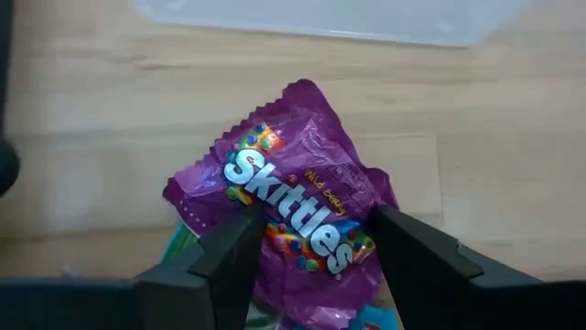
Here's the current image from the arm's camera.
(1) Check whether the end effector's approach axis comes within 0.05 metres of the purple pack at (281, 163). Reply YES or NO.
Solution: YES
